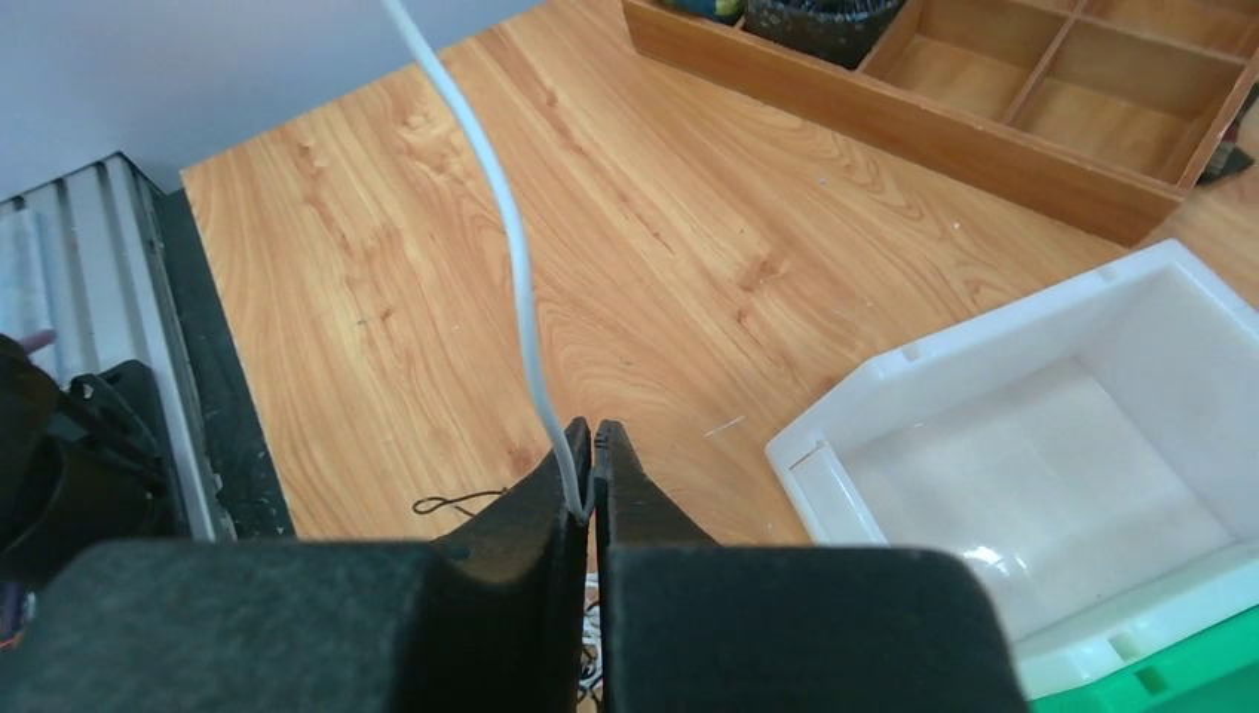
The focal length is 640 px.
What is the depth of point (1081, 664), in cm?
19.0
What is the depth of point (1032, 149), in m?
0.331
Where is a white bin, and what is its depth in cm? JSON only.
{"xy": [1034, 444], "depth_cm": 29.9}
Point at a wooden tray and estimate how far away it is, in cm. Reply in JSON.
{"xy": [1060, 100], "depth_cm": 38.1}
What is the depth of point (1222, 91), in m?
0.336
